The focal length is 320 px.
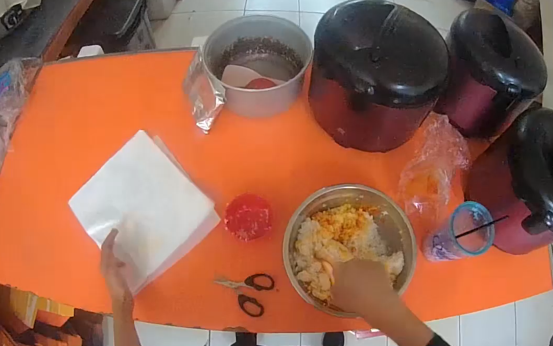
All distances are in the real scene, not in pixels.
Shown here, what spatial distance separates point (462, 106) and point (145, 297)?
2.520 ft

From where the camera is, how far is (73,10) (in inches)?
38.18

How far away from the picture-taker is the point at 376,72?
500mm

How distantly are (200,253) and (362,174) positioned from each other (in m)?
0.383

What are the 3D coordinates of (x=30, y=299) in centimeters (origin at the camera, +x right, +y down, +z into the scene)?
(-90.7, 47.9, 85.2)

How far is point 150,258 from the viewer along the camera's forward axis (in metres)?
0.587

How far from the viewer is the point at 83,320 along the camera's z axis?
109.0 centimetres

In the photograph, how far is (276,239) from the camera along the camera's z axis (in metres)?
0.601

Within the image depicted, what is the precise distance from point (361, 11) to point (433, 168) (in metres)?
0.339

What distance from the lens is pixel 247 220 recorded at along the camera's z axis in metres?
0.613

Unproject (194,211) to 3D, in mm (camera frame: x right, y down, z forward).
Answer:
(-161, 76, 615)

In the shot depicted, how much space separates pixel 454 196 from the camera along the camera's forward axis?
25.34 inches

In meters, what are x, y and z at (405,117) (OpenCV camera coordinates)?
(0.249, -0.105, 0.579)

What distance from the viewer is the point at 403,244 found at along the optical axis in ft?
1.824

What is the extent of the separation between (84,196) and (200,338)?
916mm

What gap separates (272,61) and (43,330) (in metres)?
1.258

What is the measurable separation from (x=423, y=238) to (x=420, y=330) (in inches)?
12.86

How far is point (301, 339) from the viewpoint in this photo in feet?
4.278
